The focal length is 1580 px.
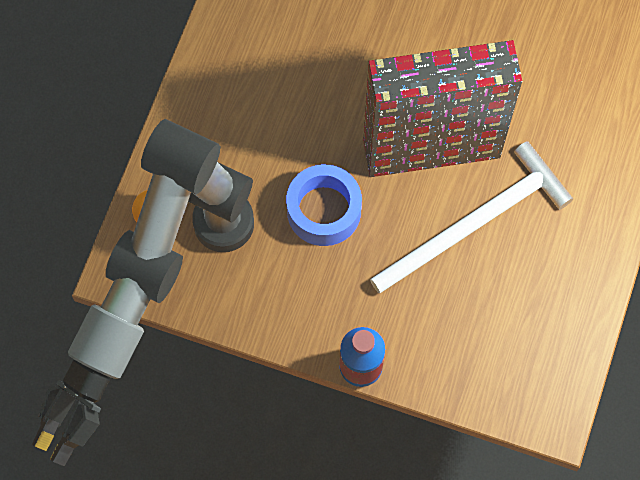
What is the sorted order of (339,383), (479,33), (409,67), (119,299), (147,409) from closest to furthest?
1. (119,299)
2. (409,67)
3. (339,383)
4. (479,33)
5. (147,409)

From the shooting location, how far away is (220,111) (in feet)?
7.82

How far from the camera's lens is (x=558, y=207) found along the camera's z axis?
7.604 ft

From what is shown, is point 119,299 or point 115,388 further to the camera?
point 115,388

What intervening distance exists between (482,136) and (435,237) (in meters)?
0.16

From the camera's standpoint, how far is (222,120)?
238.0cm

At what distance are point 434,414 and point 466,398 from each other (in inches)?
2.03

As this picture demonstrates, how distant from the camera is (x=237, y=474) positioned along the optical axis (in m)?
3.09

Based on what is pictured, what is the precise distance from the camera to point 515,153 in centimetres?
234.8

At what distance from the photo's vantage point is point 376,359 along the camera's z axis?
7.063 feet

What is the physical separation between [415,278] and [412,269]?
0.02 meters

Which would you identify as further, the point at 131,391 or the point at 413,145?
the point at 131,391

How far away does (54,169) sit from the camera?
3307 millimetres

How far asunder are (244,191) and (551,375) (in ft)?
1.68

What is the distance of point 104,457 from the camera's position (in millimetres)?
3105

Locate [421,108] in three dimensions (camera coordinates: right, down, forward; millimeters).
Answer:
(138, -178, 2136)

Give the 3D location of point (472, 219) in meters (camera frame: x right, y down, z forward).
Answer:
(0.223, -0.030, 2.300)
